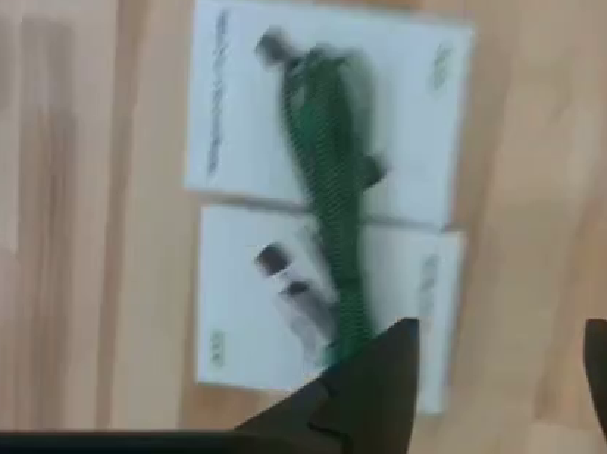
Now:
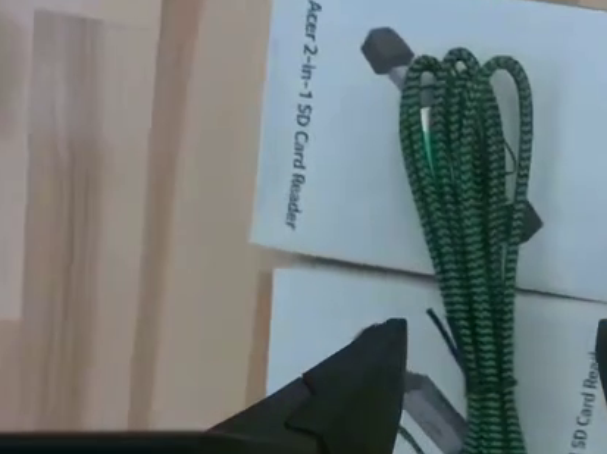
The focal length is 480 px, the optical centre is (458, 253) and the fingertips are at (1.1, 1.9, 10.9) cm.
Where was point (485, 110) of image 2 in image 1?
[340, 91]
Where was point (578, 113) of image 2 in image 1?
[408, 92]
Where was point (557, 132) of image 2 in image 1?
[393, 106]
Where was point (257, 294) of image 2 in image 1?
[192, 223]
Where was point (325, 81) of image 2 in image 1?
[230, 71]
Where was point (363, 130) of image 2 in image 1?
[258, 106]
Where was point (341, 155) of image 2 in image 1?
[244, 124]
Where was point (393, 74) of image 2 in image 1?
[275, 68]
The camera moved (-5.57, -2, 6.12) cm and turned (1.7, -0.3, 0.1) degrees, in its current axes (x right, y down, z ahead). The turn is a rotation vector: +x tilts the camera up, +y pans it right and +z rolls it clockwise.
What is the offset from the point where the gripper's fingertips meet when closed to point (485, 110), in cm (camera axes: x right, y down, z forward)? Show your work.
In image 1: (340, 91)
Lens distortion: small
Corrected for the turn = (340, 91) rotated by (-1.7, 0.3, -0.1) degrees = (343, 107)
Disparity in x = 343 - 485 = -142 px
Pixels from centre = 343 - 458 = -115 px
Depth = (focal length × move right - pixels from centre × move ahead) / disparity = (480 × (-5.57) - (-115) × 6.12) / (-142) = (-2673.6 - (-703.8)) / (-142) = -1969.8 / (-142) = 13.9 cm
Right of the camera = (x - centre x) × depth / focal length = (485 - 458) × 13.9 / 480 = 0.8 cm
Down from the camera = (y - centre y) × depth / focal length = (110 - 253) × 13.9 / 480 = -4.1 cm
Offset = (right, down, depth) - fingertips = (0.8, -4.1, 13.9) - (1.1, 1.9, 10.9) = (-0.3, -6.0, 3.0) cm
Would closing now pinch that exact spot? no
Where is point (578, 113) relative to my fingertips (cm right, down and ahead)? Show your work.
In image 1: (408, 92)
Lens distortion: small
Corrected for the turn = (408, 92) rotated by (-1.7, 0.3, -0.1) degrees = (411, 108)
Disparity in x = 411 - 578 = -167 px
Pixels from centre = 411 - 458 = -47 px
Depth = (focal length × move right - pixels from centre × move ahead) / disparity = (480 × (-5.57) - (-47) × 6.12) / (-167) = (-2673.6 - (-287.64)) / (-167) = -2385.96 / (-167) = 14.3 cm
Right of the camera = (x - centre x) × depth / focal length = (578 - 458) × 14.3 / 480 = 3.6 cm
Down from the camera = (y - centre y) × depth / focal length = (113 - 253) × 14.3 / 480 = -4.2 cm
Offset = (right, down, depth) - fingertips = (3.6, -4.2, 14.3) - (1.1, 1.9, 10.9) = (2.5, -6.1, 3.4) cm
Would closing now pinch that exact spot? no
